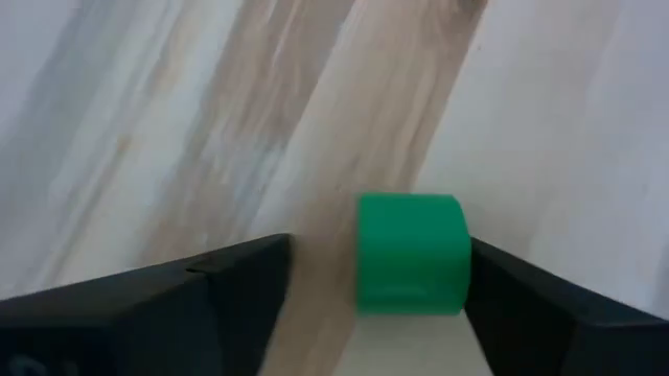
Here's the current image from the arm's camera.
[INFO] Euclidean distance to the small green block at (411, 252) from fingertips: 1 in
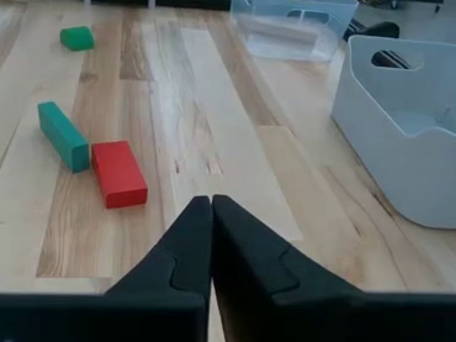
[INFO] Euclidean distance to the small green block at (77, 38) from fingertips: 17 in
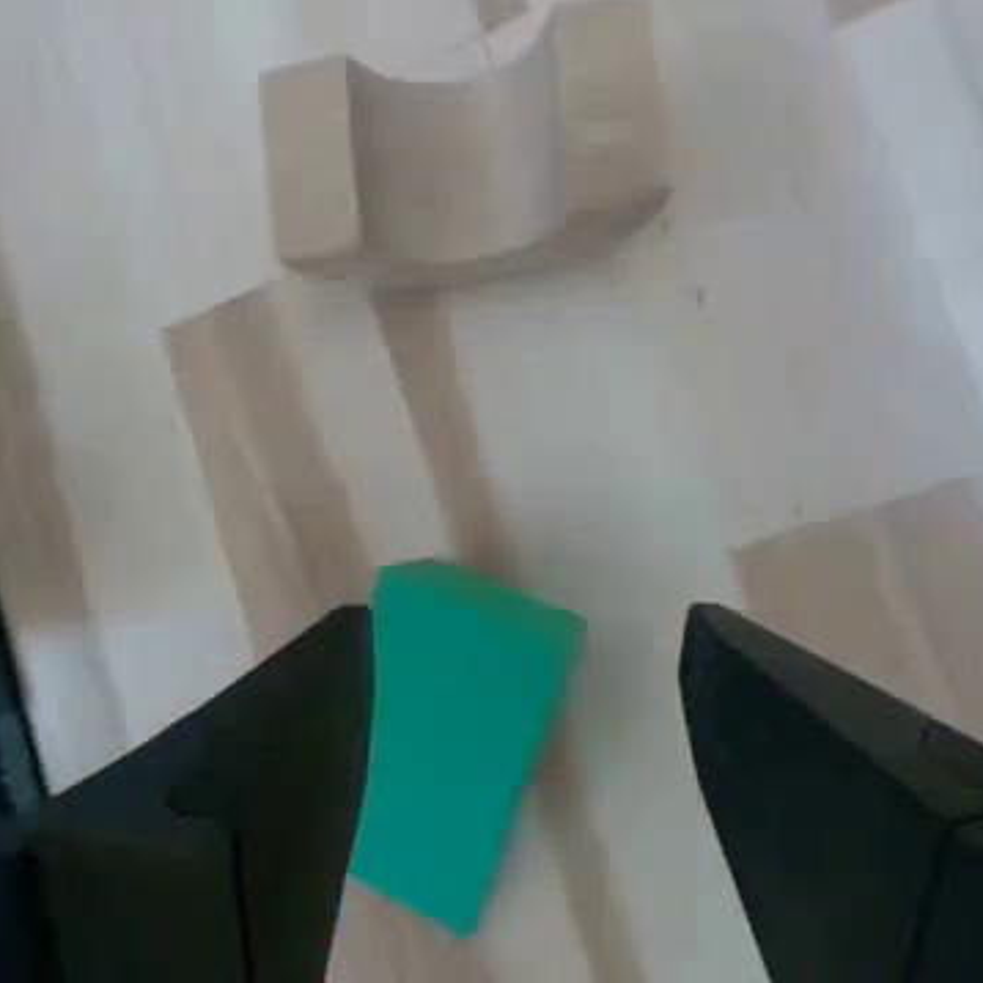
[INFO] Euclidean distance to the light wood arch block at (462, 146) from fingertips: 3 in
